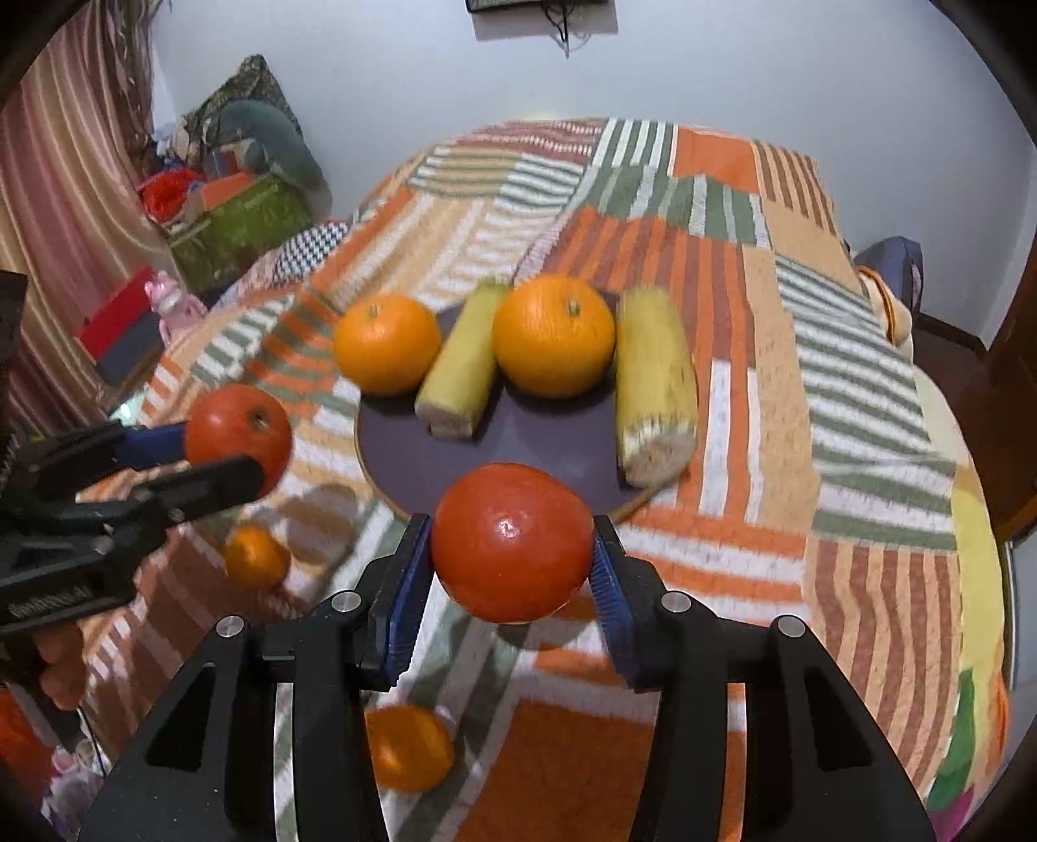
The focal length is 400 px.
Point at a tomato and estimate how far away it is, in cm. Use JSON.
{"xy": [512, 539], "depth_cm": 9.1}
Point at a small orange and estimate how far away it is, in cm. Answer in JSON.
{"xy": [387, 340], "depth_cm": 20.4}
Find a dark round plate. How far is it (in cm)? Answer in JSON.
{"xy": [567, 440], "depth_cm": 20.4}
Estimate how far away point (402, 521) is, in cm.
18.9
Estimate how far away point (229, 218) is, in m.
0.972
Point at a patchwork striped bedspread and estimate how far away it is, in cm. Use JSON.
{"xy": [818, 504], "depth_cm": 14.9}
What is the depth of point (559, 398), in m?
0.222
